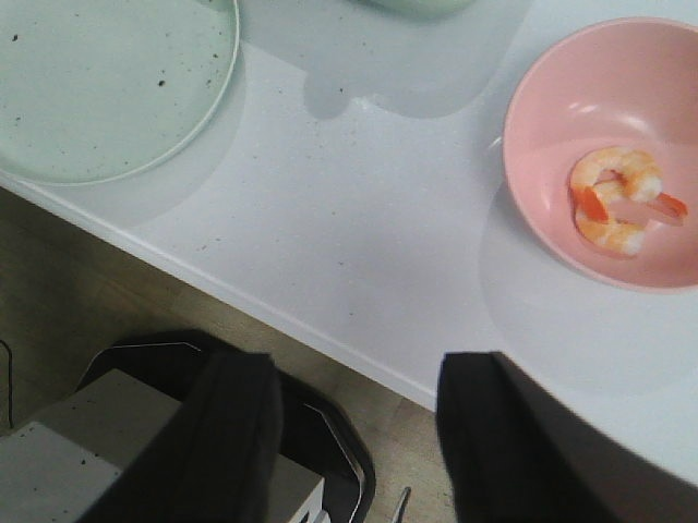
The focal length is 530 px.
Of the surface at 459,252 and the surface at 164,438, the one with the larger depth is the surface at 459,252.
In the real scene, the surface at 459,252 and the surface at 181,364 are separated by 78.8 cm, point to point.
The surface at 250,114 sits 31.9 cm from the camera.
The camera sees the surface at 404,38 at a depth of 32.5 cm.
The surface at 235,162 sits 31.3 cm from the camera.
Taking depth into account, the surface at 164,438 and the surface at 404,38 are 29.5 cm apart.
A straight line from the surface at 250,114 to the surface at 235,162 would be 3.1 cm long.
